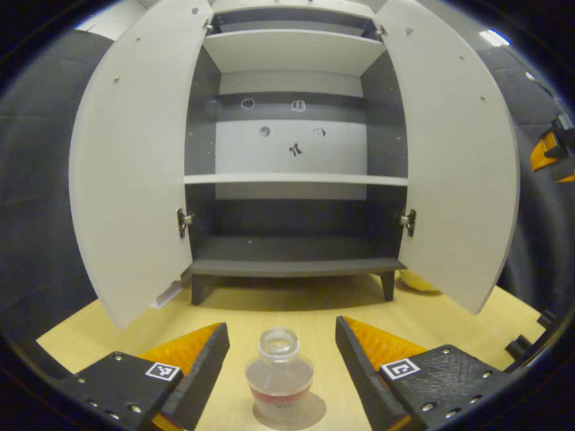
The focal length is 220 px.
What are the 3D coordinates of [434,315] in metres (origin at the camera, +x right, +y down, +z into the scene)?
(0.390, 0.292, 0.399)

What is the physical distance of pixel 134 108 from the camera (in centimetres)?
20.5

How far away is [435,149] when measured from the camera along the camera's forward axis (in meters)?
0.31

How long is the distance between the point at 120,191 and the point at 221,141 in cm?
49.9

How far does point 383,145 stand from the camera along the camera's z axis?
55.0cm

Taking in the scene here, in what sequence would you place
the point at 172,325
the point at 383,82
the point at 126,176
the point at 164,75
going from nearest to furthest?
the point at 126,176 < the point at 164,75 < the point at 172,325 < the point at 383,82

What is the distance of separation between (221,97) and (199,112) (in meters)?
0.21

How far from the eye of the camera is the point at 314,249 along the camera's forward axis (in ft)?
1.86

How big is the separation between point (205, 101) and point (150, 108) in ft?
1.00

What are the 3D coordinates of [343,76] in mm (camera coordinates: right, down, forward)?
(221, -601, 626)

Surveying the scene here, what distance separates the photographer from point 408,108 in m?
0.37

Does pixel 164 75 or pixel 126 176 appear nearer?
pixel 126 176

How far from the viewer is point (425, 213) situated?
362 mm

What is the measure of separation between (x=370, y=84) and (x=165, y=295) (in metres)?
0.97

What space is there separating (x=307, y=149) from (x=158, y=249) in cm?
55.6

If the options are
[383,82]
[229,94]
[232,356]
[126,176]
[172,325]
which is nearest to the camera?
[126,176]

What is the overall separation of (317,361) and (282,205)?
513 millimetres

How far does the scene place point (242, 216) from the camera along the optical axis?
675mm

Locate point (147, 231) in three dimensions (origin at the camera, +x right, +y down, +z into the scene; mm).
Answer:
(-212, 26, 272)

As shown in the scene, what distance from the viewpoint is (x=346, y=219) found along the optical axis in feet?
2.32

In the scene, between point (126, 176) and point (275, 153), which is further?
point (275, 153)

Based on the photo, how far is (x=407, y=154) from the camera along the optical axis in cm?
42.8

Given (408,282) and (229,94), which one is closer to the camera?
(408,282)
